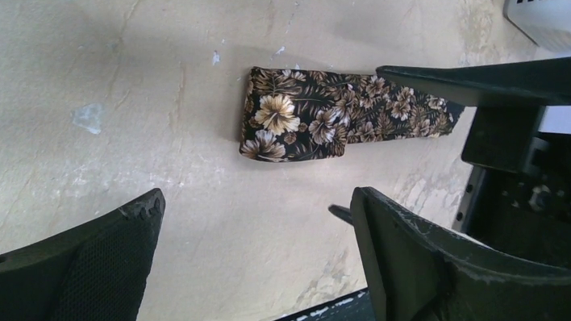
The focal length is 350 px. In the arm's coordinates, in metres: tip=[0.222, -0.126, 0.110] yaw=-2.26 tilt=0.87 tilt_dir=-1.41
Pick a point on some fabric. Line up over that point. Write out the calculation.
Fabric: at (314, 110)
Spot straight below the gripper: (175, 147)
Gap right in the picture ≈ 0.076 m
Gap up in the picture ≈ 0.022 m
Picture right, in the arm's axes = (cos(yaw), sin(yaw)) = (cos(-2.26), sin(-2.26)) = (-0.636, -0.772)
Picture up, in the arm's axes = (-sin(yaw), cos(yaw)) = (0.772, -0.636)
Move = gap right × picture right + gap up × picture up = 0.076 × (-0.636, -0.772) + 0.022 × (0.772, -0.636) = (-0.031, -0.073) m
New position = tip + move = (0.222, -0.126) + (-0.031, -0.073) = (0.191, -0.199) m
Distance to move = √((-0.031)² + (-0.073)²) = 0.079 m
Lined up already (within 0.02 m)? 0.079 ≥ 0.02, so no
